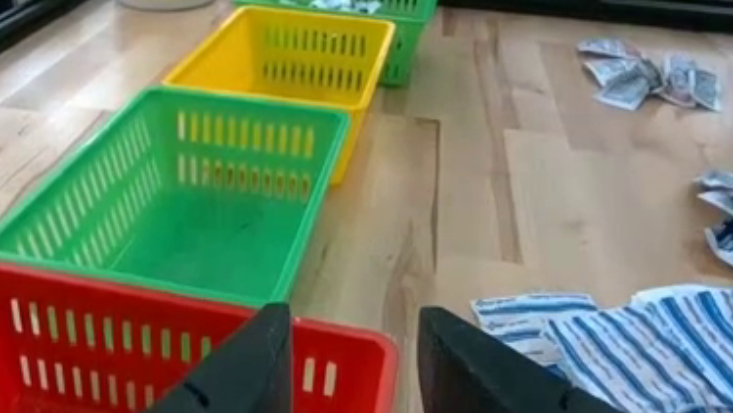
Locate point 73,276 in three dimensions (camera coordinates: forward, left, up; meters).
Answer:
(0.214, 0.104, -0.025)

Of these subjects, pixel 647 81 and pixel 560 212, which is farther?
pixel 647 81

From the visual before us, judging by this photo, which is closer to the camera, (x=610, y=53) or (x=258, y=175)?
(x=258, y=175)

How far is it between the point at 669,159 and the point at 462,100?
154 millimetres

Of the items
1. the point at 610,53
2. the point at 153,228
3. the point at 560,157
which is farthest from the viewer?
the point at 610,53

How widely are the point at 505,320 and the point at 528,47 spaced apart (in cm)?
38.4

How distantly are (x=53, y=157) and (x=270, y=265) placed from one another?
18.3 cm

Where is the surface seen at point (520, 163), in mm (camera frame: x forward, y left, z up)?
(443, -103, 29)

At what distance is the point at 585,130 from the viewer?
19.34 inches

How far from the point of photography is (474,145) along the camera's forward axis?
1.501 ft

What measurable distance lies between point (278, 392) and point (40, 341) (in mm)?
190

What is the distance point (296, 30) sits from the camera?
460 mm

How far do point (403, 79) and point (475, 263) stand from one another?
0.22m

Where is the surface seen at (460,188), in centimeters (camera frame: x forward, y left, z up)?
(41.1, -5.8, 1.1)

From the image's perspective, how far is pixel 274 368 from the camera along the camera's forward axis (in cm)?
7.9

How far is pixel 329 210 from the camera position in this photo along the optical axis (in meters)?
0.38

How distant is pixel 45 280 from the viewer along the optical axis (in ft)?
0.70

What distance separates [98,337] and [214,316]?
0.166 feet

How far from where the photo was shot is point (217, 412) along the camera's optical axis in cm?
6.6

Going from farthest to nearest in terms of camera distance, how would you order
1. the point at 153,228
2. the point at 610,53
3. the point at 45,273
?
the point at 610,53 > the point at 153,228 > the point at 45,273

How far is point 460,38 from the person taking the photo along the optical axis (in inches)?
24.82

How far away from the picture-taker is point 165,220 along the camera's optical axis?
0.35 meters

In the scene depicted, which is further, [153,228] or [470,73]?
[470,73]
